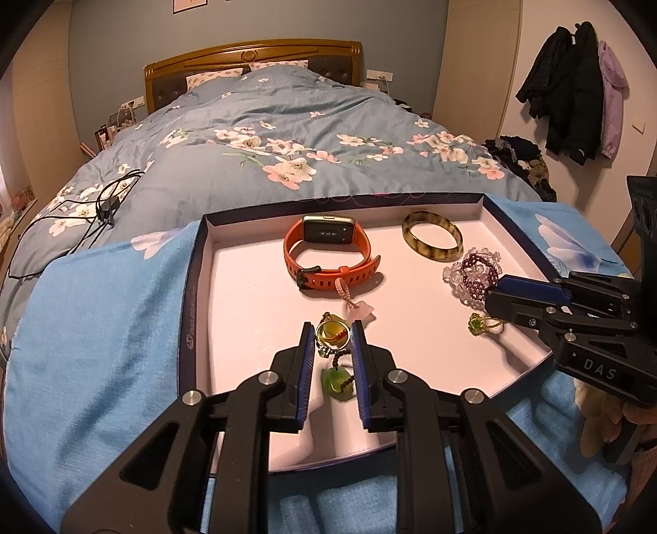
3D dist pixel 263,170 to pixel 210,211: 0.134 metres
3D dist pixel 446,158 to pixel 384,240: 0.607 metres
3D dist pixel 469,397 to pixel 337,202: 0.184 metres
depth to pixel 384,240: 0.221 metres
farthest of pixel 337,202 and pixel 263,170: pixel 263,170
